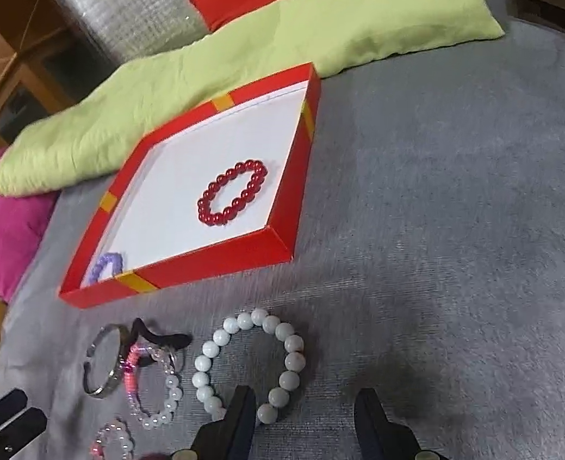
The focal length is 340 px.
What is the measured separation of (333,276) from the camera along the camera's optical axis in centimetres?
18.0

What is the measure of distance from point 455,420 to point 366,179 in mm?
163

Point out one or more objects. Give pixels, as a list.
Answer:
- red bead bracelet [233, 190]
- metal bangle [106, 367]
- white bead bracelet [249, 365]
- purple bead bracelet [104, 262]
- small pink bead bracelet [111, 451]

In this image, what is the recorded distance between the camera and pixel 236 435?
84mm

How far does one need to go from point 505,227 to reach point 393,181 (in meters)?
0.08

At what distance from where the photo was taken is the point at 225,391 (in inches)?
6.27

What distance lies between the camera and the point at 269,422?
135mm

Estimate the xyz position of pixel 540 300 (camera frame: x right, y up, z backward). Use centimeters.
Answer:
(11.9, -2.5, -11.9)

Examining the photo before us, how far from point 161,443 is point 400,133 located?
10.76 inches

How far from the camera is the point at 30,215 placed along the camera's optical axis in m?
0.55

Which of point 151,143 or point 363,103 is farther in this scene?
point 151,143

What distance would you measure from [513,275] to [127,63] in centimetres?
91.1

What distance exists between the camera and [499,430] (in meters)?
0.09

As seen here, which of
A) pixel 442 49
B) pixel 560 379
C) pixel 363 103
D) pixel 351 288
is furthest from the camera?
pixel 442 49

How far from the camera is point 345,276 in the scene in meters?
0.18

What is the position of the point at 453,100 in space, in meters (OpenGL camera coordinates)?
(0.145, 0.123, -0.255)

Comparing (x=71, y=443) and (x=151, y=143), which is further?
(x=151, y=143)

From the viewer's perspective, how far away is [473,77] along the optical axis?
0.894ft
